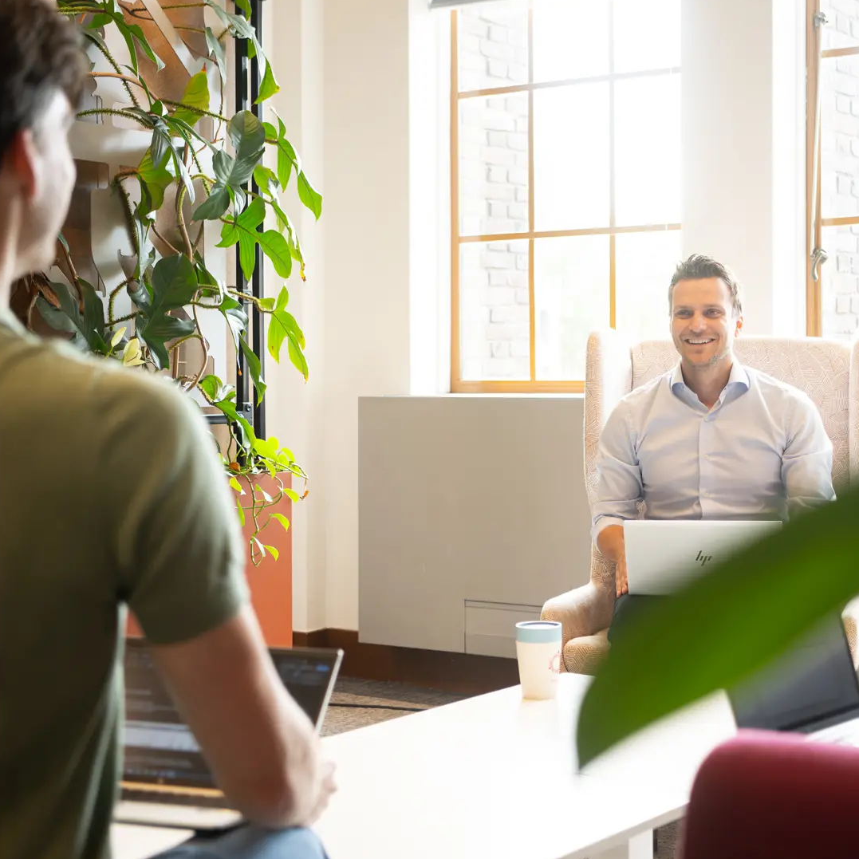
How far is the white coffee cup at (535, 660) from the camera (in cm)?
242.8
